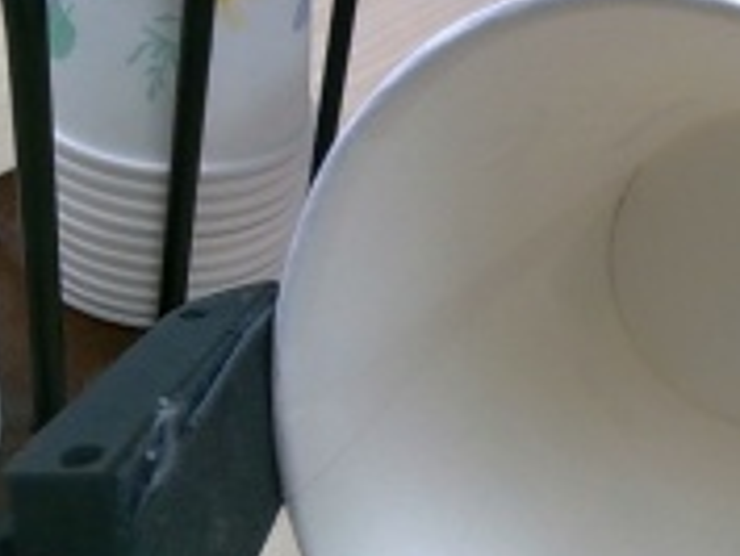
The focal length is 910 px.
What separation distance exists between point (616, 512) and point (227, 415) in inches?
1.84

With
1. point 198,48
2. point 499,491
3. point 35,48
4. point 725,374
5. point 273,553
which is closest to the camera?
point 499,491

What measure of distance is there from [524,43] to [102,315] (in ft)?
0.630

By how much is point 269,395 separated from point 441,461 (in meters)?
0.020

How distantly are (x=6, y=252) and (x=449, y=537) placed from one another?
0.685ft

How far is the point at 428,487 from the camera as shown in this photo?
96 millimetres

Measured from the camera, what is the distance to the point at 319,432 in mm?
91

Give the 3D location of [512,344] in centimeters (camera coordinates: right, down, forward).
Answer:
(1.7, 0.8, 10.8)

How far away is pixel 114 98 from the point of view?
0.214 m

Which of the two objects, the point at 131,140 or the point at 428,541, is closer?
the point at 428,541

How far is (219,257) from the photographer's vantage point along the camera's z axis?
0.789ft

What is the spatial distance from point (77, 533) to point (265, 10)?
16.3 cm

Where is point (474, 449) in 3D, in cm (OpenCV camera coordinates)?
(1.2, 1.9, 10.0)

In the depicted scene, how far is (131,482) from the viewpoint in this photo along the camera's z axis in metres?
0.070

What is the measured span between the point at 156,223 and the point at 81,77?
0.038m

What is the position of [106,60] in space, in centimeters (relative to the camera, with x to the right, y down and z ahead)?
(-5.6, -4.7, 21.0)

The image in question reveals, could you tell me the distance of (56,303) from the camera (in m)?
0.199

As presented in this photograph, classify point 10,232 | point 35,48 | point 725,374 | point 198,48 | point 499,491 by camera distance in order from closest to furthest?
point 499,491 → point 725,374 → point 35,48 → point 198,48 → point 10,232

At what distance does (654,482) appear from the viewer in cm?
10.7

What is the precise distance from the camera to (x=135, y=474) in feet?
0.231

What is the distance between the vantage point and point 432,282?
9.7 cm

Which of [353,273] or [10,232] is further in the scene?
[10,232]

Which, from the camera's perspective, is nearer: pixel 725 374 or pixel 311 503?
pixel 311 503
